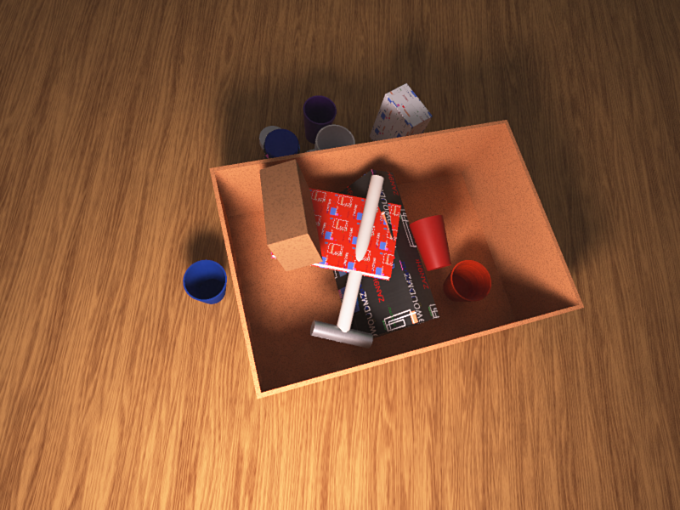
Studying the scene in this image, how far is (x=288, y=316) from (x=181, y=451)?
0.326 metres

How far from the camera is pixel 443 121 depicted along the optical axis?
1126 millimetres

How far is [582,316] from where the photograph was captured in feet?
3.356

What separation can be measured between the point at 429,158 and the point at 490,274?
1.018 ft

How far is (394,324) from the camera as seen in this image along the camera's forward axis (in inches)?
31.65

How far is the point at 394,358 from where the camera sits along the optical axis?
0.709m

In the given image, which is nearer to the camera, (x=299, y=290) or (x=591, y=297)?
(x=299, y=290)

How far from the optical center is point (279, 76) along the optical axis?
1094 millimetres

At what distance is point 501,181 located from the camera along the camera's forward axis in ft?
3.058

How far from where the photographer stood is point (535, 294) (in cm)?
90.4

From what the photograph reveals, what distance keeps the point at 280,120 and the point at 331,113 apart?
138 millimetres

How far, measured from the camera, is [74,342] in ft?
2.780

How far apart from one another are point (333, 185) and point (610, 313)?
0.733 metres

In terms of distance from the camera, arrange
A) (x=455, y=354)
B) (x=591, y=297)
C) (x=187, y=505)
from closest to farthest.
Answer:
(x=187, y=505)
(x=455, y=354)
(x=591, y=297)

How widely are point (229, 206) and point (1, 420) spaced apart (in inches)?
22.65

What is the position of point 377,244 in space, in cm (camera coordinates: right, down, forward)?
(7.0, -2.0, 79.6)

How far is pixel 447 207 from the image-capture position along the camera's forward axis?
1051 mm

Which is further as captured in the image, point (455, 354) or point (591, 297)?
point (591, 297)

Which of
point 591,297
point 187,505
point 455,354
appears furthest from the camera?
point 591,297

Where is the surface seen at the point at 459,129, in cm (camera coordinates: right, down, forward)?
(23.9, -25.1, 85.9)

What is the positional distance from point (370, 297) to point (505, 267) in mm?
353

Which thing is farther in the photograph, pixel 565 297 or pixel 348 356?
pixel 348 356

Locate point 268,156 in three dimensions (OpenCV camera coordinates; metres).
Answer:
(-0.152, -0.208, 0.910)
